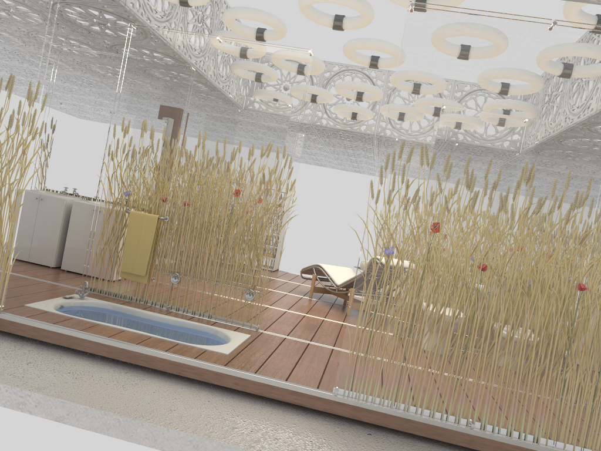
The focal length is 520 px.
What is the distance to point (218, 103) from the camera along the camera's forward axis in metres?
4.83

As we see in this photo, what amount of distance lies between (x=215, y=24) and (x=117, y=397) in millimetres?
5846

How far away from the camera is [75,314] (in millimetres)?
4314

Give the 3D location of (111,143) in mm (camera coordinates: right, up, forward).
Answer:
(-1810, 785, 4991)

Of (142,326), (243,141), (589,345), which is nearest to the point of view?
(589,345)

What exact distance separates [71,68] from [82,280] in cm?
292

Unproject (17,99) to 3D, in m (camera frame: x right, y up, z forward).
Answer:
(-2.04, 0.91, 3.76)

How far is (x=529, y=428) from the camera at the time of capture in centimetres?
322

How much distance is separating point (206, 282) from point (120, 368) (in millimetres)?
1164

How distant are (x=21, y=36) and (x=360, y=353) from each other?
3275 millimetres

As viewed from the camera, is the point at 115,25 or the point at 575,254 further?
the point at 115,25

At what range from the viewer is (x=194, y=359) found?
3.61 m

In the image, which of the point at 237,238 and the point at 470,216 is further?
the point at 237,238

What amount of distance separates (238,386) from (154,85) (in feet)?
9.69

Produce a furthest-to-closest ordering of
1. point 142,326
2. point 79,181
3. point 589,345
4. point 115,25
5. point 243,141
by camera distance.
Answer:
point 79,181, point 115,25, point 243,141, point 142,326, point 589,345

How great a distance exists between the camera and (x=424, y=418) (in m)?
3.34

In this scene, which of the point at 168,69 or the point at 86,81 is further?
the point at 86,81

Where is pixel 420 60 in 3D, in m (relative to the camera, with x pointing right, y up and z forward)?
(0.77, 1.06, 3.34)

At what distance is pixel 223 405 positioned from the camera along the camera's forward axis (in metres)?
3.33

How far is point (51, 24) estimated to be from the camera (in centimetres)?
380

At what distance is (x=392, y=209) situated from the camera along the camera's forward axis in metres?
3.36

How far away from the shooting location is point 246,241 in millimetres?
4784

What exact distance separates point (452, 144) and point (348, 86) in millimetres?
4309
